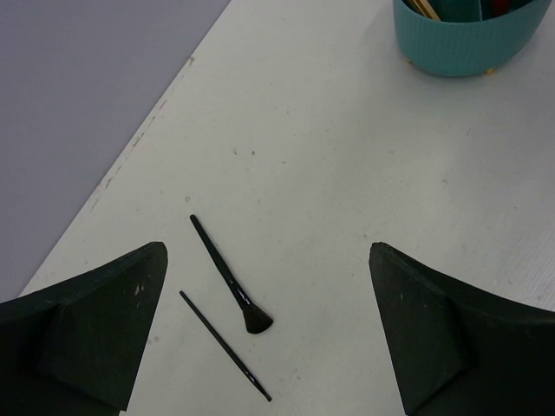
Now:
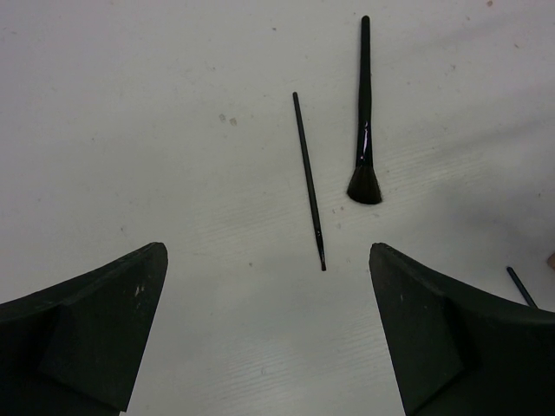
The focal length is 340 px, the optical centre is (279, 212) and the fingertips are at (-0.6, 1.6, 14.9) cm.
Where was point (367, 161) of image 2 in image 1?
[248, 299]
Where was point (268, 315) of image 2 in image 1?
out of view
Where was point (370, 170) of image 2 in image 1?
[251, 305]
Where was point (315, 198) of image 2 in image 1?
[232, 352]
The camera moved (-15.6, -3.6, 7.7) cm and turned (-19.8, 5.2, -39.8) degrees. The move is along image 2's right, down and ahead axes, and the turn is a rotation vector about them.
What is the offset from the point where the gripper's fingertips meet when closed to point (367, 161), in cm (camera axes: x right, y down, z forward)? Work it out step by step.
In image 1: (248, 299)
Lens distortion: small
Corrected for the turn = (248, 299) rotated by (19.8, -5.2, 39.8) degrees = (210, 139)
Disparity in x = 210 − 367 = -157 px
Pixels from centre = 210 − 279 = -69 px
Depth = (focal length × move right − pixels from centre × move ahead) / disparity = (340 × (-15.6) − (-69) × 7.7) / (-157) = (-5304 − (-531.3)) / (-157) = -4772.7 / (-157) = 30.4 cm
Right of the camera = (x − centre x) × depth / focal length = (367 − 279) × 30.4 / 340 = 7.9 cm
Down from the camera = (y − centre y) × depth / focal length = (161 − 212) × 30.4 / 340 = -4.6 cm
From the fingertips = (right, down, depth) − fingertips = (7.9, -4.6, 30.4) − (-0.6, 1.6, 14.9) = (8.5, -6.2, 15.5) cm
If I closed now, would that point be between the fingertips? no
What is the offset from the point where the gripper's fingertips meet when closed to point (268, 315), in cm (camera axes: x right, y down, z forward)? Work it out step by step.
In image 1: out of view, so can't triangulate
Estimated depth ≈ 29.4 cm
Right of the camera = (x − centre x) × depth / focal length = (268 − 279) × 29.4 / 340 = -1.0 cm
Down from the camera = (y − centre y) × depth / focal length = (315 − 212) × 29.4 / 340 = 8.9 cm
From the fingertips = (right, down, depth) − fingertips = (-1.0, 8.9, 29.4) − (-0.6, 1.6, 14.9) = (-0.4, 7.3, 14.5) cm
If I closed now, would that point be between the fingertips? no
